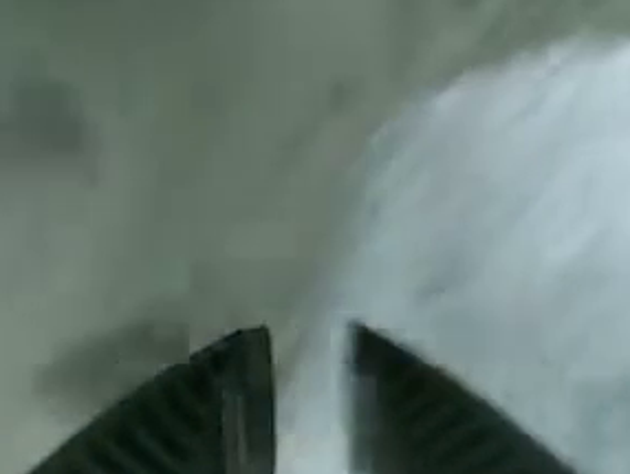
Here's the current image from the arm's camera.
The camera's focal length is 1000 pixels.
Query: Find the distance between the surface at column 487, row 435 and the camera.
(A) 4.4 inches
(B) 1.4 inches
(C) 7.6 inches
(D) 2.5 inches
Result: (A)
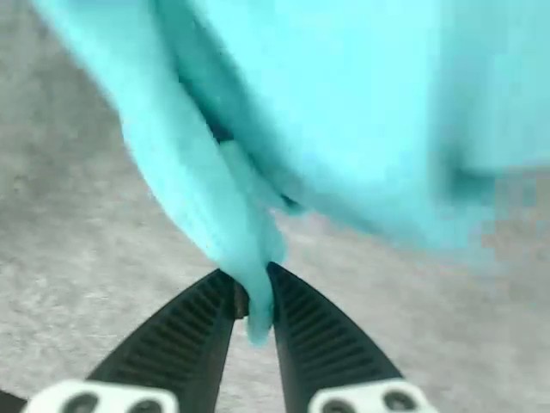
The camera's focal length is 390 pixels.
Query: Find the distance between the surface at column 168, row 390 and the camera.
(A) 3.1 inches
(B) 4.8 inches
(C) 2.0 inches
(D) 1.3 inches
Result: (A)
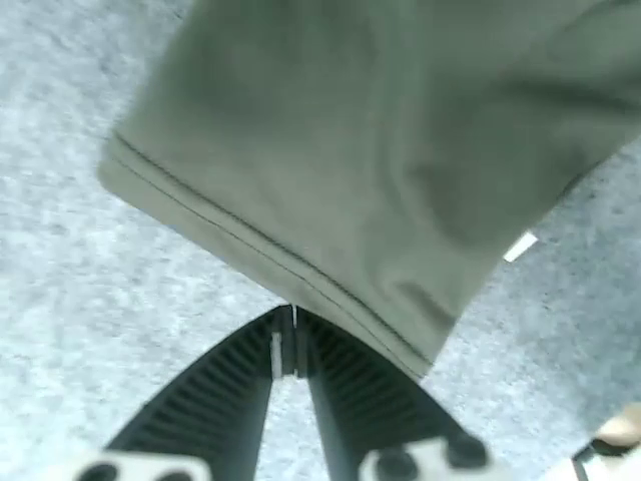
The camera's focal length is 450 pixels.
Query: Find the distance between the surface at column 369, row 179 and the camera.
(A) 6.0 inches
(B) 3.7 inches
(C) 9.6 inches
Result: (A)
